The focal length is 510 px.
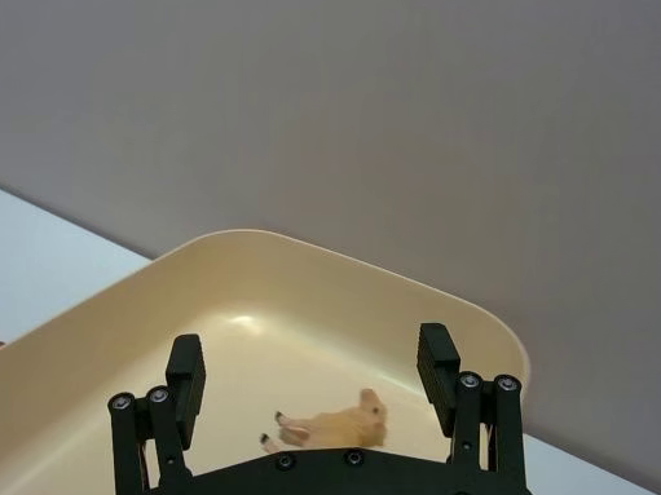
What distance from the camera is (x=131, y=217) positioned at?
0.490 m

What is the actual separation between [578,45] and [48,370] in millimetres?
335

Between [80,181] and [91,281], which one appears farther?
[80,181]

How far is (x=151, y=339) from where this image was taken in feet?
1.201

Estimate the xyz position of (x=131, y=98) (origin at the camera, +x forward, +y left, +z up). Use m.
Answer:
(0.412, 0.166, 0.124)

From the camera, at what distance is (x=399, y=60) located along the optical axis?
0.282 meters

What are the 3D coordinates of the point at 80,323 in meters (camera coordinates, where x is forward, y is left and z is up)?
(0.311, 0.157, -0.048)

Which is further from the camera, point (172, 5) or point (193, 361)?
point (172, 5)

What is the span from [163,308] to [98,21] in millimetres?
235

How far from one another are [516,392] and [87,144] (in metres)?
0.454

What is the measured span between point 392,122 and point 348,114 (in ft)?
0.097

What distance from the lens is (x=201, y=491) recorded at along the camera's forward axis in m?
0.108

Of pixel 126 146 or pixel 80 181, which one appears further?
pixel 80 181

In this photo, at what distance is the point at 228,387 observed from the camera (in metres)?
0.361

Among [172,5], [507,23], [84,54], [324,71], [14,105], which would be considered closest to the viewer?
[507,23]

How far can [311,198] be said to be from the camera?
0.361 meters

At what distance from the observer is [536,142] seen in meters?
0.266

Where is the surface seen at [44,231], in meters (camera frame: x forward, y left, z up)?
(0.526, 0.307, 0.017)

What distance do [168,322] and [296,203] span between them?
0.430 feet

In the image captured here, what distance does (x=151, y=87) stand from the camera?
0.393 m

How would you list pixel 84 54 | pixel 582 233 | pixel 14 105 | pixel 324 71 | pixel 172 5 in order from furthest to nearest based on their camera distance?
1. pixel 14 105
2. pixel 84 54
3. pixel 172 5
4. pixel 324 71
5. pixel 582 233

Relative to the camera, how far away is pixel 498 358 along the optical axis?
315 mm

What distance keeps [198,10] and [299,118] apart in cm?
10.2
